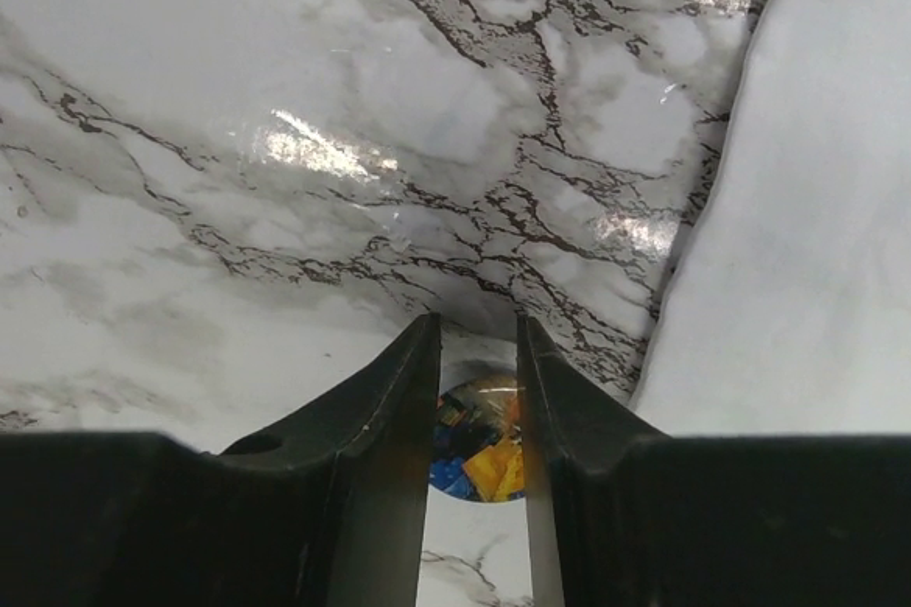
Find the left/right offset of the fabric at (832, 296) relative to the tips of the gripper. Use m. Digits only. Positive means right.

+0.086

